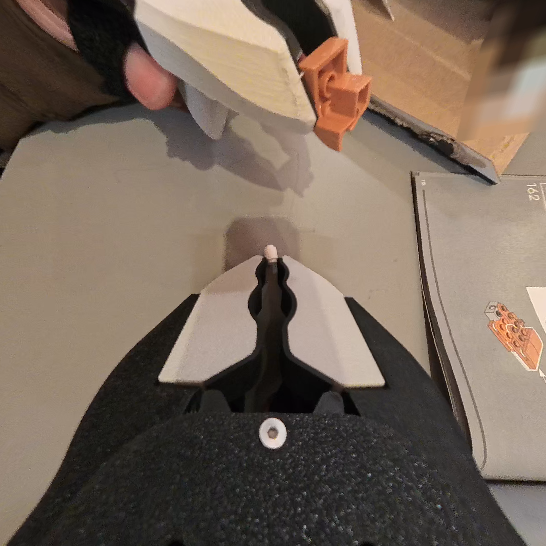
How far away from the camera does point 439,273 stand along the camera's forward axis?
146 mm

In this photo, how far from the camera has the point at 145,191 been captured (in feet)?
0.53

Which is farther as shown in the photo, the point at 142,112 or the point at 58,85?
the point at 142,112

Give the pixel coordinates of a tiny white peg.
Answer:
(270, 252)

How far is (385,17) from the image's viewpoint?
19.2cm

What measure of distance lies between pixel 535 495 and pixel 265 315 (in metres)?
0.16

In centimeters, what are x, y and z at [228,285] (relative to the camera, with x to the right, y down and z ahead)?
(-2.0, 0.5, 10.1)

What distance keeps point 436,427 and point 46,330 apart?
0.645 feet

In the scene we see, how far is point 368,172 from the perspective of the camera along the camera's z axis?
166 mm

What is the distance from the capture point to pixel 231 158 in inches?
6.54

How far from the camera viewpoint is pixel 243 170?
16.4 centimetres

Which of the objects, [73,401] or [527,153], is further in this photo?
[527,153]

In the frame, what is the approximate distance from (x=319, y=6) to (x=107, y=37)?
0.07m

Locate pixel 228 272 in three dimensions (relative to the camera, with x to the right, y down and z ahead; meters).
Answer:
(-0.021, 0.000, 0.110)

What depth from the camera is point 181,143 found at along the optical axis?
16.8 cm

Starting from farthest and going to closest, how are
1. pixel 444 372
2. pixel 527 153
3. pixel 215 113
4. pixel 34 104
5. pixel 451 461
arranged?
pixel 527 153, pixel 34 104, pixel 444 372, pixel 215 113, pixel 451 461

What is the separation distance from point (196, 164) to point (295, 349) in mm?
151

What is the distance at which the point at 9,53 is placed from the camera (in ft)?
0.41
